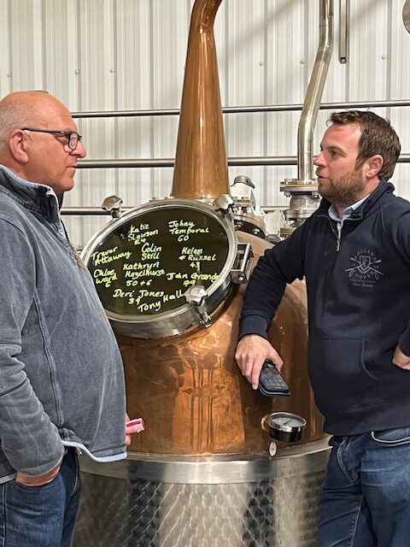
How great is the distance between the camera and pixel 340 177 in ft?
5.45

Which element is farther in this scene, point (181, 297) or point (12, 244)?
point (181, 297)

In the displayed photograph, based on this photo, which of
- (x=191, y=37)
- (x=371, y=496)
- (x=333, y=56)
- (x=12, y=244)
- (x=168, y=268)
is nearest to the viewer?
(x=12, y=244)

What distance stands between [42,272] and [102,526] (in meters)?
0.88

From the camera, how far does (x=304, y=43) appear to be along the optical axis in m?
3.14

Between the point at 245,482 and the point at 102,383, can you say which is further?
the point at 245,482

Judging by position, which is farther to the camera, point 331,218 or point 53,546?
point 331,218

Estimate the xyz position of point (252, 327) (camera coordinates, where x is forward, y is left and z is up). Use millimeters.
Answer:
(1760, -116, -133)

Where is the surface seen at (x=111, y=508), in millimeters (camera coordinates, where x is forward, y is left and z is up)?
(1822, 237, -598)

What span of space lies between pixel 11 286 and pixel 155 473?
2.54 feet

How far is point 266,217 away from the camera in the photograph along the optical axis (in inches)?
96.0

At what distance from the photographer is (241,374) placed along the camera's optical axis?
5.85ft

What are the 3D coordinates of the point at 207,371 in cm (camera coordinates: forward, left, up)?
(177, -1, -24)

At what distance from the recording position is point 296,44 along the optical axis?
10.3 ft

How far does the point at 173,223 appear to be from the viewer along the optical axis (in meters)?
1.98

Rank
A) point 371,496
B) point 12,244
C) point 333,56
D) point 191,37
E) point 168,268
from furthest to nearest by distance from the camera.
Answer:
point 333,56 > point 191,37 > point 168,268 > point 371,496 > point 12,244

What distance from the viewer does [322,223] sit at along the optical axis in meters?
1.77

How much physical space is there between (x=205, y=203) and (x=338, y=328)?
61cm

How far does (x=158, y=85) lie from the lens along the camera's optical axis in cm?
333

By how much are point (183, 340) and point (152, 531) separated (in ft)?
1.57

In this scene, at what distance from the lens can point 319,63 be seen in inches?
104

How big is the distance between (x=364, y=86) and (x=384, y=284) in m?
1.75

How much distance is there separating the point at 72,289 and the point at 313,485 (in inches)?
36.4
